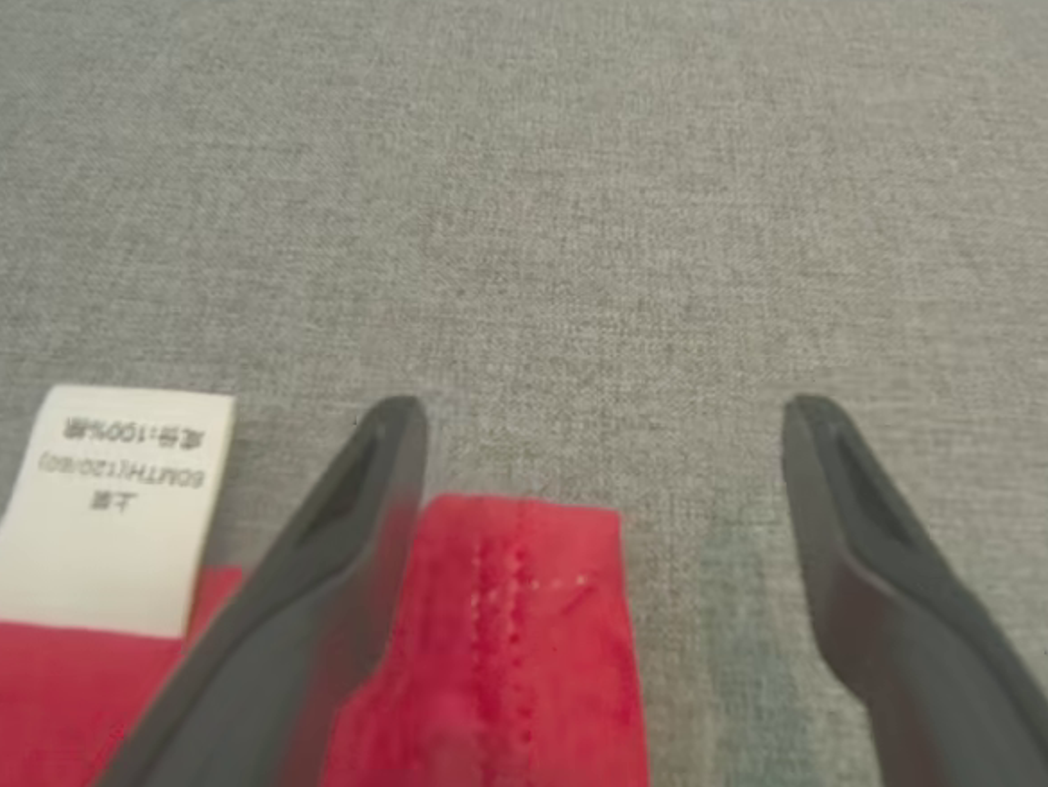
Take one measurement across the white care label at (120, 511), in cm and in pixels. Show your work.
Physical size ~ 2.5 cm
Edge pixels: (15, 489), (206, 530)
Size in the image = sqrt((206 - 15)**2 + (530 - 489)**2) = 195 px
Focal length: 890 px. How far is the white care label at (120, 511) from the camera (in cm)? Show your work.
Depth = focal length * physical size / size in the image = 890 * 2.5 / 195 = 11.4 cm
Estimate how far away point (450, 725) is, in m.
0.101
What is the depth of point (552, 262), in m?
0.151
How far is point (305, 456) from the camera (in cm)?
12.6
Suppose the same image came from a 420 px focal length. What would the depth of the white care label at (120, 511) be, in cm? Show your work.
Depth = focal length * physical size / size in the image = 420 * 2.5 / 195 = 5.4 cm
